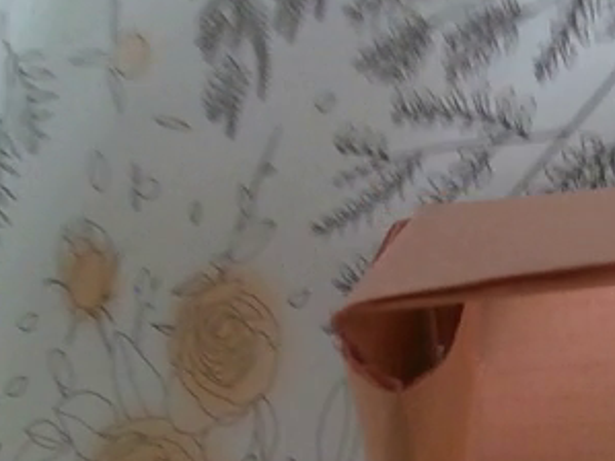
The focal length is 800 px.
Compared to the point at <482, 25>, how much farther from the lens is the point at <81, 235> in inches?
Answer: 1.7 inches
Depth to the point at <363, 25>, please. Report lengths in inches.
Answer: 6.1 inches
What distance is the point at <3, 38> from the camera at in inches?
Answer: 7.9 inches
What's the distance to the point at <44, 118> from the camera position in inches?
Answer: 7.6 inches
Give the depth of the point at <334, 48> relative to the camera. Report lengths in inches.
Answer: 6.2 inches
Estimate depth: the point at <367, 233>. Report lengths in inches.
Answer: 6.0 inches
